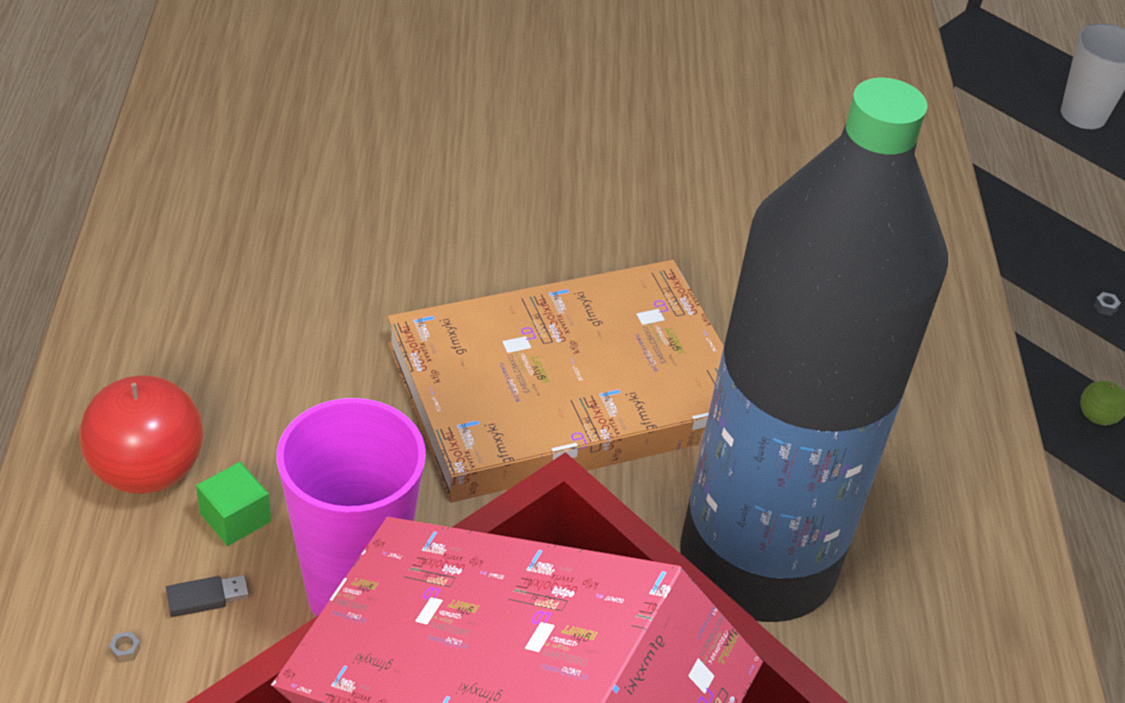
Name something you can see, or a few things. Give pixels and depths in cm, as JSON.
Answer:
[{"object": "USB stick", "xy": [205, 594], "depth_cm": 81.9}, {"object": "cup", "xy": [345, 473], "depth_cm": 80.6}]

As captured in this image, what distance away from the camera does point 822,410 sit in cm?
72.2

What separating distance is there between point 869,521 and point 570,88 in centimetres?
41.5

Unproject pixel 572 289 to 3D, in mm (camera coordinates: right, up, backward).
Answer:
(6, 38, -972)

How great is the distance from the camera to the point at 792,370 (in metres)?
0.71

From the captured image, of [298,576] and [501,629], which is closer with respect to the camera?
[501,629]

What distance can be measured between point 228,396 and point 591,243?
260 mm

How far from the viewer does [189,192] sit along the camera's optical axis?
1.04m

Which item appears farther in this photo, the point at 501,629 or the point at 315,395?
the point at 315,395

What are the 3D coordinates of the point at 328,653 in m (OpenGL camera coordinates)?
(-0.099, -0.128, -0.675)

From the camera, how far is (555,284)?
97.4 centimetres

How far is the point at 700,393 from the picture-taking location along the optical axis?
921 mm

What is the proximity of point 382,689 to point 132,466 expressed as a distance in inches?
10.17

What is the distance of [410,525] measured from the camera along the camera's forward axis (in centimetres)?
70.5

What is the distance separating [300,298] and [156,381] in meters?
0.15

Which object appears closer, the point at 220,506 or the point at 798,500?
the point at 798,500

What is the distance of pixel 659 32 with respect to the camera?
1205mm

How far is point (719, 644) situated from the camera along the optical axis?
59.9 cm
